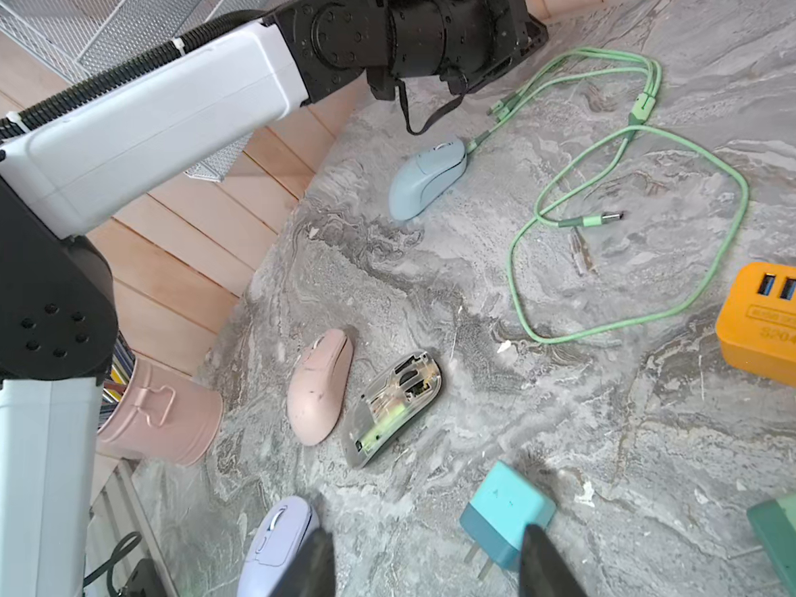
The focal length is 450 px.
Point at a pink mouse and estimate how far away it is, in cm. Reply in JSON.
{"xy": [317, 385], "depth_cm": 43.1}
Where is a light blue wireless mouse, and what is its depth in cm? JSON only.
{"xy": [430, 171], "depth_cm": 49.5}
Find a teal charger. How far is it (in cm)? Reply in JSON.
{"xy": [506, 506], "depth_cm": 27.3}
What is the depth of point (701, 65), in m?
0.38
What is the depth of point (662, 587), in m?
0.23
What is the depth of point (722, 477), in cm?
24.2
